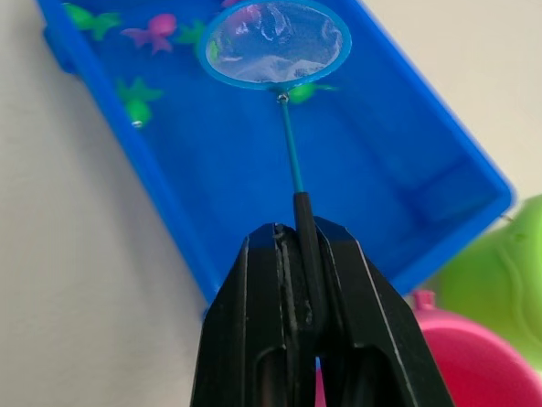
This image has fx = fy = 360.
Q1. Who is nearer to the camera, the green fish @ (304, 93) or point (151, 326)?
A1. Point (151, 326) is nearer the lens.

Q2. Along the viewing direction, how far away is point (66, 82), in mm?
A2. Approximately 254 mm.

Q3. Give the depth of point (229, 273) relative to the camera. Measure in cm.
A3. Close to 6.9 cm.

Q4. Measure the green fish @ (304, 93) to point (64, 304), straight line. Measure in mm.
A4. About 221 mm, straight-line.

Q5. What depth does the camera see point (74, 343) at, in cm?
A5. Its depth is about 20.4 cm.

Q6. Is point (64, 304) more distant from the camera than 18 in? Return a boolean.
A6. False

